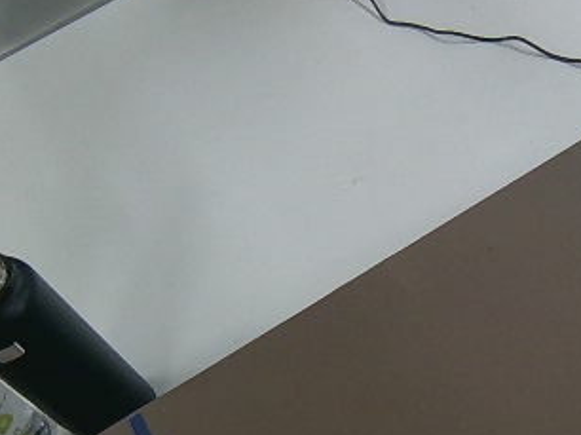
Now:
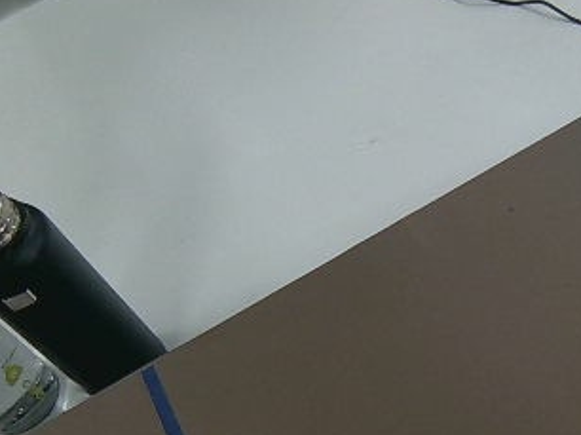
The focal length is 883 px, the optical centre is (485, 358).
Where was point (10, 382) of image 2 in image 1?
[1, 431]
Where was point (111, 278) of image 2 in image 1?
[99, 322]
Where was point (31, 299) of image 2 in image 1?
[19, 351]
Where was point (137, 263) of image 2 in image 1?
[126, 307]
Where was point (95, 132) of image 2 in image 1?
[82, 177]
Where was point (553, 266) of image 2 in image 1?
[532, 304]
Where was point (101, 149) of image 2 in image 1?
[88, 194]
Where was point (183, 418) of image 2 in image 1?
out of view
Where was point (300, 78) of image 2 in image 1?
[283, 119]
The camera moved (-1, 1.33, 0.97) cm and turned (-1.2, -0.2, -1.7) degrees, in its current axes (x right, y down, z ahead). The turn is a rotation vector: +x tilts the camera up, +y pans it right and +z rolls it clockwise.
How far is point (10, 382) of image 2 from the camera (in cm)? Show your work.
In image 1: (1, 431)
Lens distortion: small
Corrected for the turn = (1, 431) rotated by (1.2, 0.2, 1.7) degrees = (4, 398)
Shift in y = 398 - 382 = 16 px
Pixels from centre = 398 - 358 = 40 px
Depth = (focal length * move down - pixels from centre * move ahead) / shift = (883 * 1.33 - 40 * 0.97) / 16 = (1174.39 - 38.8) / 16 = 1135.59 / 16 = 71.0 cm
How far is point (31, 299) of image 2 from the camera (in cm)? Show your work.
In image 1: (19, 351)
Lens distortion: small
Corrected for the turn = (19, 351) rotated by (1.2, 0.2, 1.7) degrees = (23, 319)
Shift in y = 319 - 299 = 20 px
Pixels from centre = 319 - 358 = -39 px
Depth = (focal length * move down - pixels from centre * move ahead) / shift = (883 * 1.33 - (-39) * 0.97) / 20 = (1174.39 - (-37.83)) / 20 = 1212.22 / 20 = 60.6 cm
